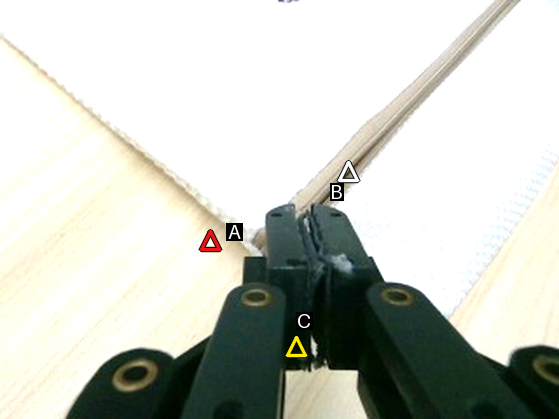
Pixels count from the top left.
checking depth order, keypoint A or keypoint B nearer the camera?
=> Keypoint A
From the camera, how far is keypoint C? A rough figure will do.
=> About 0.08 meters
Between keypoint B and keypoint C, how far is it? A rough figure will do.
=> About 0.10 meters
